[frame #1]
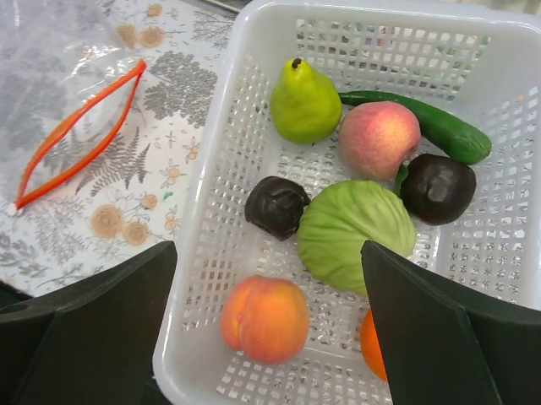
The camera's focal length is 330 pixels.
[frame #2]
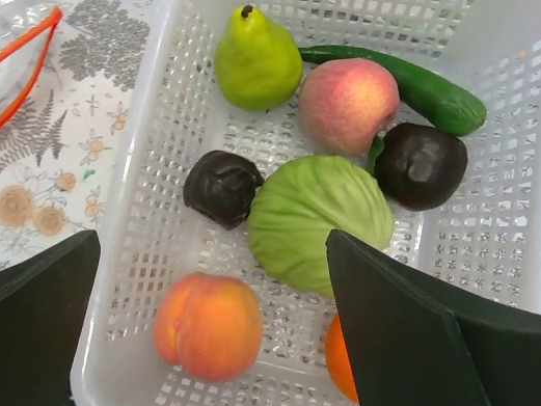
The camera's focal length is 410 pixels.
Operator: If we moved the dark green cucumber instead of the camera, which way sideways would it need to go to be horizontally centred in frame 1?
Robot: Left.
